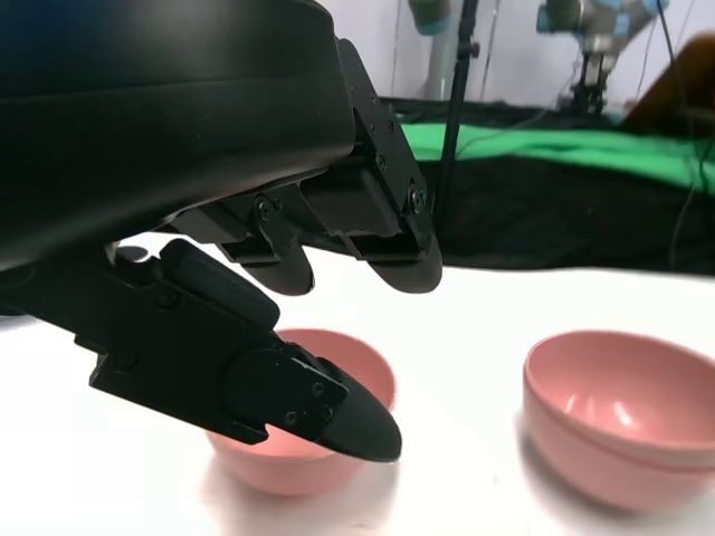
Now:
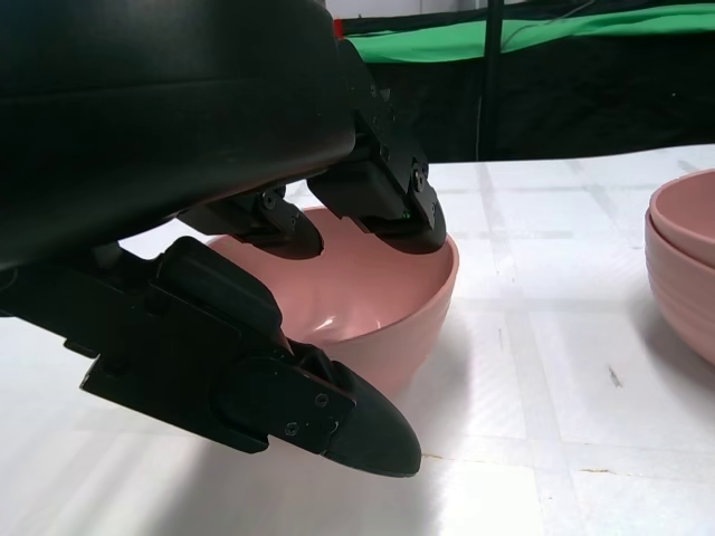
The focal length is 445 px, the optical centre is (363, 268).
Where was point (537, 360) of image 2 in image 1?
[446, 461]
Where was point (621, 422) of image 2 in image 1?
[494, 515]
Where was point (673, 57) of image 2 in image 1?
[590, 183]
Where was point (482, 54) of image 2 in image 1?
[439, 157]
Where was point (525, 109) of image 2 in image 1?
[471, 207]
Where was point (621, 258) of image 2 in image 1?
[519, 376]
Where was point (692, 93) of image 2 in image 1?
[603, 213]
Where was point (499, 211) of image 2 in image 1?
[436, 320]
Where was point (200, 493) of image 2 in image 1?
out of view
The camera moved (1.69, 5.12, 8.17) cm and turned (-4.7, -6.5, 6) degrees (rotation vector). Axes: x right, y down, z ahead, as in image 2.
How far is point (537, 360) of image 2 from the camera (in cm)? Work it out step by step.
Same point in image 1: (446, 461)
Lens distortion: small
With the camera's turn undone = (446, 461) rotated by (4.7, 6.5, -6) degrees = (514, 412)
Parallax in y = 412 - 360 = 52 px
Pixels from centre = 412 - 268 = 144 px
Depth = (focal length * move down - pixels from centre * move ahead) / parallax = (445 * 5.12 - 144 * 8.17) / 52 = (2278.4 - 1176.48) / 52 = 1101.92 / 52 = 21.2 cm
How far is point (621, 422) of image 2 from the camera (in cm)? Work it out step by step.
Same point in image 1: (494, 515)
Lens distortion: small
With the camera's turn undone = (494, 515) rotated by (4.7, 6.5, -6) degrees = (568, 461)
Parallax in x = 568 - 621 = -53 px
Pixels from centre = 568 - 363 = 205 px
Depth = (focal length * move right - pixels from centre * move ahead) / parallax = (445 * 1.69 - 205 * 8.17) / (-53) = (752.05 - 1674.85) / (-53) = -922.8 / (-53) = 17.4 cm
